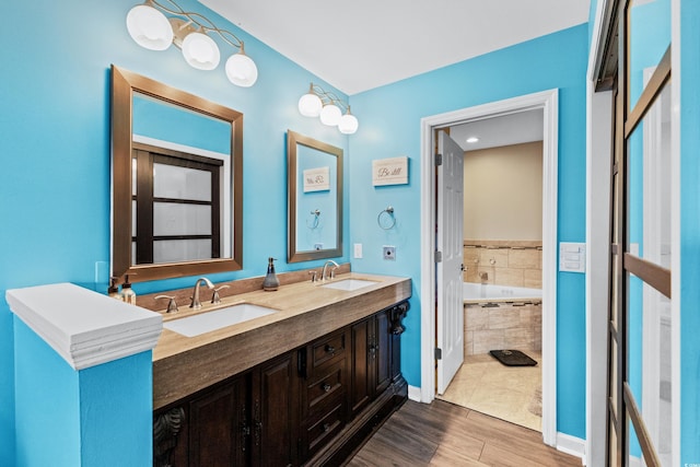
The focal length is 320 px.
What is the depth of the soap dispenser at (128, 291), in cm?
127.6
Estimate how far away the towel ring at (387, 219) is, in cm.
252.2
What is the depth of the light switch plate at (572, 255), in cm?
184.0
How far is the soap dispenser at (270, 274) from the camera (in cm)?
190.5
